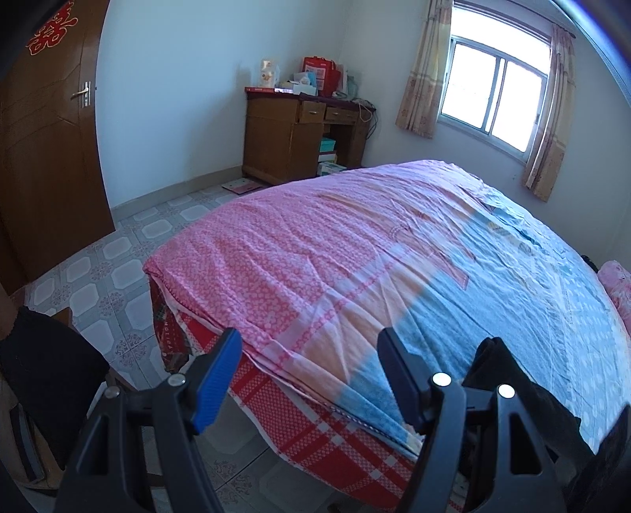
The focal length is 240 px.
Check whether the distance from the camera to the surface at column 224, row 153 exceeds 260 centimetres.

No

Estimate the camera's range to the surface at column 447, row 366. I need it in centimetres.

~17.4 centimetres

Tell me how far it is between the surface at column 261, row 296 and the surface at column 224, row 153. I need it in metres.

~1.860 metres

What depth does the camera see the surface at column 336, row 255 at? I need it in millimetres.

~262 millimetres

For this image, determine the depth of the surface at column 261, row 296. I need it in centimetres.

~20.9 centimetres

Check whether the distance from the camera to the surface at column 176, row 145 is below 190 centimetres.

Yes

